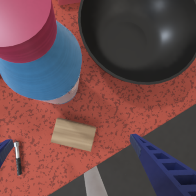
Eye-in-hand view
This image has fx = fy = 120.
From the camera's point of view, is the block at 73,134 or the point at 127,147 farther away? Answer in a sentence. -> Of the point at 127,147 and the block at 73,134, the one sitting further away is the point at 127,147.
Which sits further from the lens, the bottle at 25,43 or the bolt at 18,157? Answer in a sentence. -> Of the two, the bolt at 18,157 and the bottle at 25,43, the farther is the bolt.
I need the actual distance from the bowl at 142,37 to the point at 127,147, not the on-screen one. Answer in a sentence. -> In the real scene, the bowl at 142,37 and the point at 127,147 are separated by 1.077 meters, point to point.
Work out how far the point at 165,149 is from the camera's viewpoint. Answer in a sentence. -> The depth of the point at 165,149 is 1.186 meters.
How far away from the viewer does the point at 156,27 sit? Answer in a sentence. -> The point at 156,27 sits 0.197 meters from the camera.
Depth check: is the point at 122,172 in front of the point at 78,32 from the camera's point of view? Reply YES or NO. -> NO
